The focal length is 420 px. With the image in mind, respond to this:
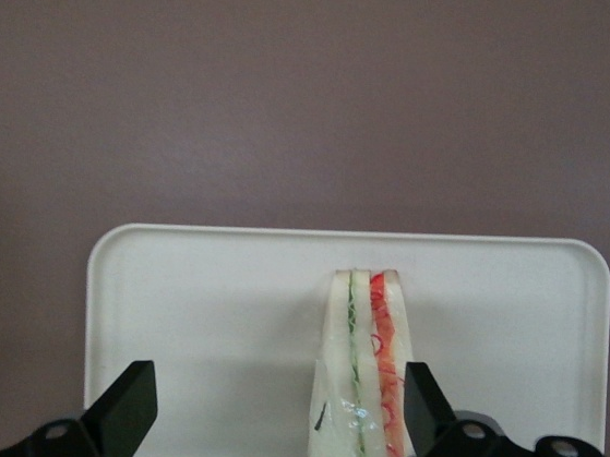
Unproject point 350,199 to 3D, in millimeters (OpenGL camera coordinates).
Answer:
(33, 21, -305)

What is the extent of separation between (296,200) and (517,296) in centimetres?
17.6

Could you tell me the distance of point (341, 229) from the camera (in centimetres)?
30.5

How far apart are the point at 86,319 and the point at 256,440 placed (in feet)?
0.486

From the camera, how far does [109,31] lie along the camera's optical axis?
0.990 ft

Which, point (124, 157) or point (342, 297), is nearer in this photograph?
point (342, 297)

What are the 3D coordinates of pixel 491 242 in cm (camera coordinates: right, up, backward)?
(13.6, -1.0, -30.5)

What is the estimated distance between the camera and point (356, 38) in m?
0.305

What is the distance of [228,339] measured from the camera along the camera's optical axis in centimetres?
30.2

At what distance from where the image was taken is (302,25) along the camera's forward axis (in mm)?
304

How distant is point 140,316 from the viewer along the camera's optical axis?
30.0cm

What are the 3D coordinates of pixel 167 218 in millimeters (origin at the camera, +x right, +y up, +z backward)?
(-98, 7, -303)

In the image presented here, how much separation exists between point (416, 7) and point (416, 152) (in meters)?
0.105

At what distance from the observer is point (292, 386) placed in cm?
30.2

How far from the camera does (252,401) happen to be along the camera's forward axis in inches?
11.89

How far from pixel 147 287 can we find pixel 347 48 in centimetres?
22.2

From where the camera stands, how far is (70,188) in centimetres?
30.2

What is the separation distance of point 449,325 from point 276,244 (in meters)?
0.138

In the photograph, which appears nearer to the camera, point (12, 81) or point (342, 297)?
point (342, 297)

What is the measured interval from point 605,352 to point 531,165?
0.148m
